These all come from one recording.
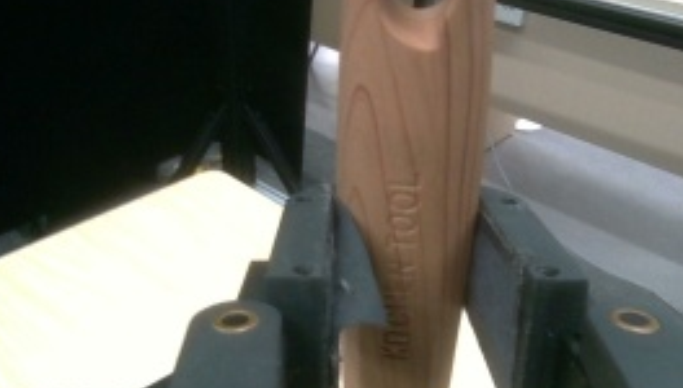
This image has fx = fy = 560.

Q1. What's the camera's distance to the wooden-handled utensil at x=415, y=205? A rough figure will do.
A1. Roughly 91 mm.

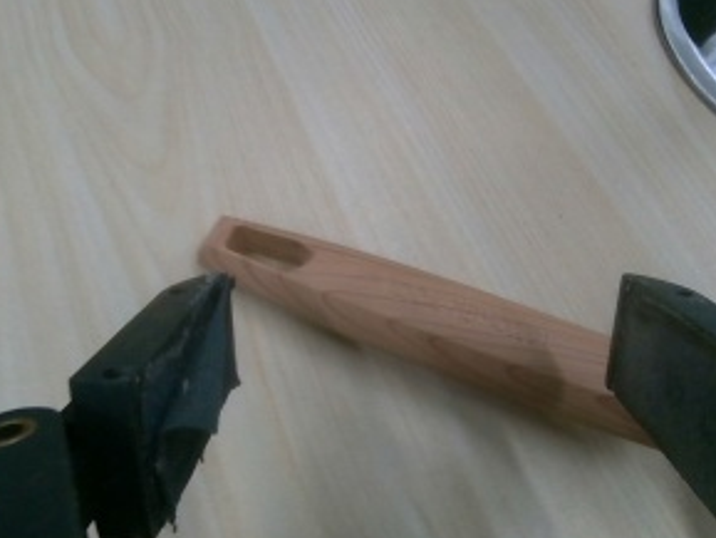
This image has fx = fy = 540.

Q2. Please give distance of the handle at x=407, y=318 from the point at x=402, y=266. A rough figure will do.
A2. Roughly 15 mm.

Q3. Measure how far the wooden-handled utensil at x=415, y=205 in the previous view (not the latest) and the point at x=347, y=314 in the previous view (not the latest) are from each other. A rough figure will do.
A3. Roughly 21 mm.

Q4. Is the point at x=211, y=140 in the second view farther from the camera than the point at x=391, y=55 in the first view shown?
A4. Yes.

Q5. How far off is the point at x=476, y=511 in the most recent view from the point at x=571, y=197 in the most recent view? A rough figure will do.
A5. Roughly 98 mm.

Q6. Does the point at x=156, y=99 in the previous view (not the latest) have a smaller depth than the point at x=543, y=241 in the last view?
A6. No.

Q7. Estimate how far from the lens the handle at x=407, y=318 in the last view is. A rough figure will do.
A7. Roughly 129 mm.

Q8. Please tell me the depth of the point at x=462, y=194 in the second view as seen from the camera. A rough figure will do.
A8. Roughly 165 mm.

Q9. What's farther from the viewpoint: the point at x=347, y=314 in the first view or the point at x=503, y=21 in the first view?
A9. The point at x=503, y=21 in the first view.

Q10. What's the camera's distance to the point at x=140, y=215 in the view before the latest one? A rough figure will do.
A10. Roughly 629 mm.

